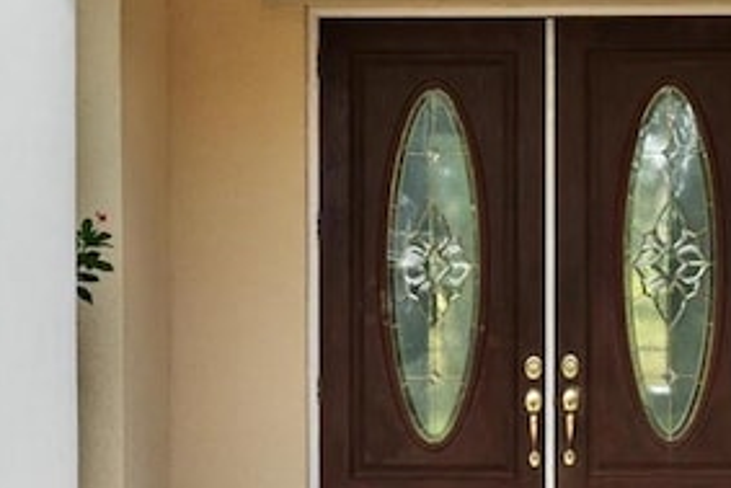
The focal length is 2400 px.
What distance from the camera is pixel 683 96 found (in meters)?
9.83

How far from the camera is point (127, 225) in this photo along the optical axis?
8989 millimetres

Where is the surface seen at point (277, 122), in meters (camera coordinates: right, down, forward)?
(-0.36, -0.50, 9.91)

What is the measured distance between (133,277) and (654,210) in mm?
2217

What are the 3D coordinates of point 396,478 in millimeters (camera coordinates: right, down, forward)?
(127, 972, 9924)

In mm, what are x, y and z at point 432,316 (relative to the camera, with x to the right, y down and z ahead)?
(278, 299, 9948)

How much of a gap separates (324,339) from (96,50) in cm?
185

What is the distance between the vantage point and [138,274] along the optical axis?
30.3ft

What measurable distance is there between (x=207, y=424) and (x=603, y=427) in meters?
1.63

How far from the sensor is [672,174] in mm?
9852

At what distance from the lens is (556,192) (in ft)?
32.4

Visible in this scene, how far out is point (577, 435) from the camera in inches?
387

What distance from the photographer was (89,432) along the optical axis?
872 cm

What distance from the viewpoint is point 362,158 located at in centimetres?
995

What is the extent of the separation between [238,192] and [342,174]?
0.43m

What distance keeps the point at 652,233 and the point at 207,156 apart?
1853mm

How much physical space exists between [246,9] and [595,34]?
4.70 ft

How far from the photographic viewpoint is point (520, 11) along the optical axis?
32.3ft
